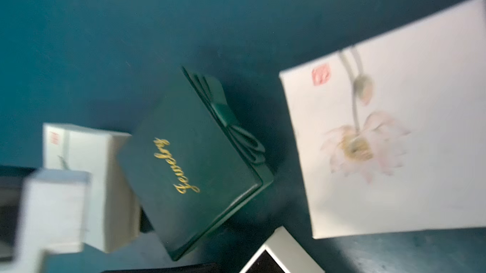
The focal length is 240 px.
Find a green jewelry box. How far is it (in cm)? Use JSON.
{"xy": [191, 159], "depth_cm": 14.6}
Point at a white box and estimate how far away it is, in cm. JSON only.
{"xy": [76, 148], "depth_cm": 19.1}
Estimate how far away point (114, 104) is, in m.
0.223
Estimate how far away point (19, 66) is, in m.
0.292
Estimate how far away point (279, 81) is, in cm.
15.5
